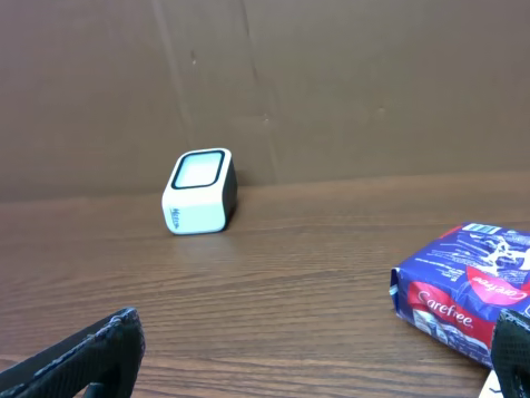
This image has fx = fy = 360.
With respect to the gripper, is the purple Carefree pack at [501, 288] located on the left or on the right? Answer: Right.
How far ahead, along the approach direction, is the purple Carefree pack at [501, 288] from the gripper fingers? A rough figure will do. Write numbers in words. Answer: Fourteen centimetres.
